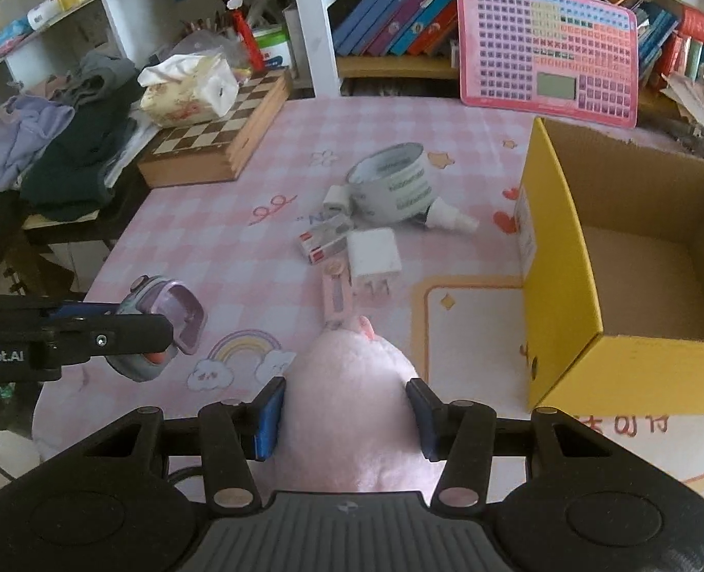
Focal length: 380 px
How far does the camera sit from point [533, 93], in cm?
49.8 cm
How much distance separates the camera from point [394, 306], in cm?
32.3 cm
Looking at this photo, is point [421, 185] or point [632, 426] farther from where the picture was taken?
point [421, 185]
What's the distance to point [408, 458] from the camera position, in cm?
10.5 cm
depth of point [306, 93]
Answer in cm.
62.9 cm
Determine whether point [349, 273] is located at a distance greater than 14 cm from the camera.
yes
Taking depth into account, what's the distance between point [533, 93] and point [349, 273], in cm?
44.2 cm
